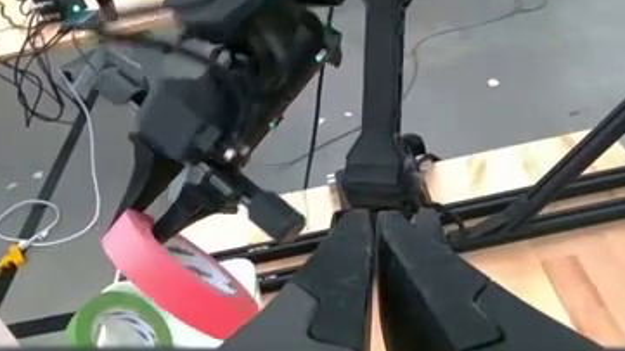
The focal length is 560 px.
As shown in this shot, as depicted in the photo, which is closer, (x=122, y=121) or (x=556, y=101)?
(x=556, y=101)

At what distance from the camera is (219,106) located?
37.6 cm

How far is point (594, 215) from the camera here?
71.4 cm

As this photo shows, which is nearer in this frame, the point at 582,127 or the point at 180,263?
the point at 180,263

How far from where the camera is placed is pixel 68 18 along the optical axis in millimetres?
1931

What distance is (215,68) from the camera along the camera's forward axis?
1.221 feet

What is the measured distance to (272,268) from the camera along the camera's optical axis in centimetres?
75.6

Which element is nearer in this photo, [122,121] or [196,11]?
[196,11]

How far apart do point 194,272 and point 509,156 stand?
1.931 ft

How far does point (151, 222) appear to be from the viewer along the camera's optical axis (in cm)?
41.0

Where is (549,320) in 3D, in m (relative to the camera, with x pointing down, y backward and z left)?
(0.017, -0.066, -0.028)

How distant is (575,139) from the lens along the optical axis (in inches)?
33.17

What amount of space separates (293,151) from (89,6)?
102.0cm

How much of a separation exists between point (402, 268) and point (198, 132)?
1.004 ft

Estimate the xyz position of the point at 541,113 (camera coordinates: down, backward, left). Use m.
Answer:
(-0.267, -2.356, -0.975)

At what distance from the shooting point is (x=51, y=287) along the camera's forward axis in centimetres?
214.4

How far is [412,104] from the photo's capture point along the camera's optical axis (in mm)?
2576

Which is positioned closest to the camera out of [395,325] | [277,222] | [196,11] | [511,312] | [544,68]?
[511,312]

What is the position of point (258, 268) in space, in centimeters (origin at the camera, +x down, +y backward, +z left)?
(12.4, -76.2, 7.2)

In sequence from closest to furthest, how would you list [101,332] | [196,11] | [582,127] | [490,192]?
[196,11]
[101,332]
[490,192]
[582,127]

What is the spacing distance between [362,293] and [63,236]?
2.525 m

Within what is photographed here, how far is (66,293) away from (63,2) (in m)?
1.055

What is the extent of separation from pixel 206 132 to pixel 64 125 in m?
3.014
